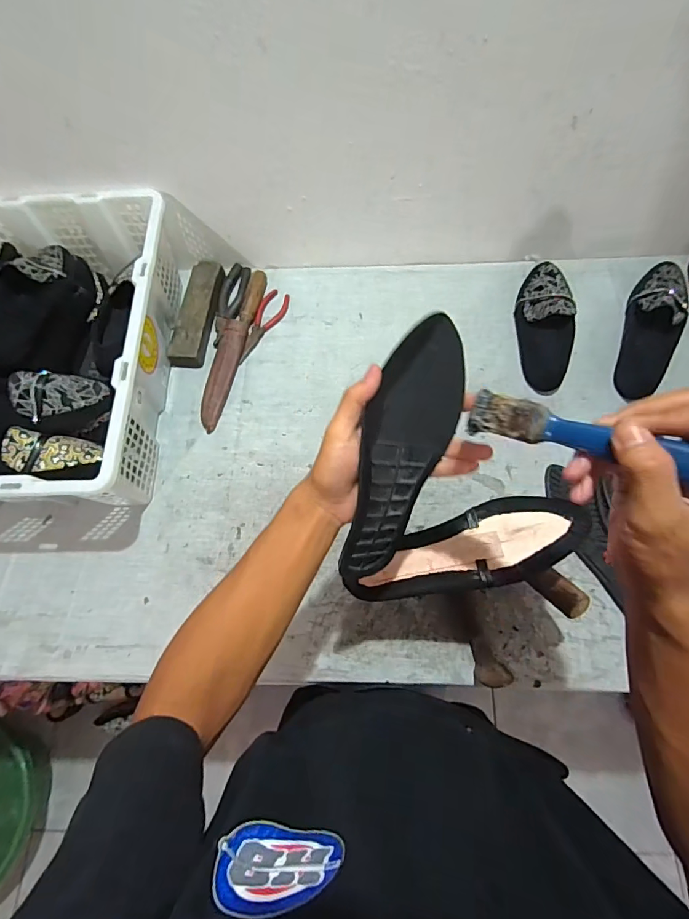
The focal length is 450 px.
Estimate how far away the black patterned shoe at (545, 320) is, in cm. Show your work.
Edges: (545, 261), (545, 395)
Real span parallel to the image plane: about 22.0 cm
Apparent span = 395 - 261 = 134 px
Depth = focal length * real span / apparent span = 450 * 22.0 / 134 = 73.9 cm
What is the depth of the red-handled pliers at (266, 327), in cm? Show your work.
Edges: (278, 292), (239, 360)
Real span parallel to the image plane: about 13.6 cm
Apparent span = sqrt((278 - 239)^2 + (360 - 292)^2) = 78 px
Depth = focal length * real span / apparent span = 450 * 13.6 / 78 = 78.5 cm
